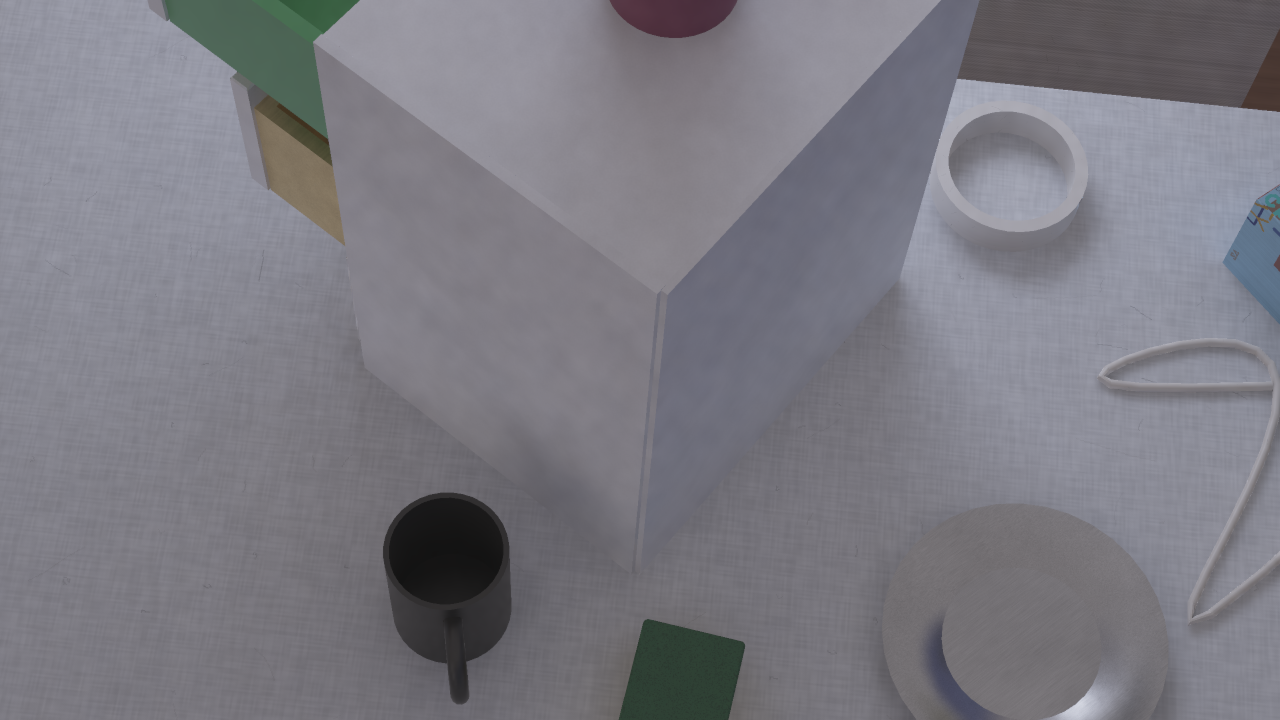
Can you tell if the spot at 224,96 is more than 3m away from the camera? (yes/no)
No.
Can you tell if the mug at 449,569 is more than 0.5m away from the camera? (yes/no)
Yes.
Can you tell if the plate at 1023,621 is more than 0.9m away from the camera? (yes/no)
Yes.
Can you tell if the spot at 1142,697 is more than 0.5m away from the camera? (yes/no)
Yes.
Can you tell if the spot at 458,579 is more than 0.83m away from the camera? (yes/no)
Yes.
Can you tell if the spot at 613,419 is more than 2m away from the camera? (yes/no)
No.
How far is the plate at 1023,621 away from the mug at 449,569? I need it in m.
Around 0.32m.
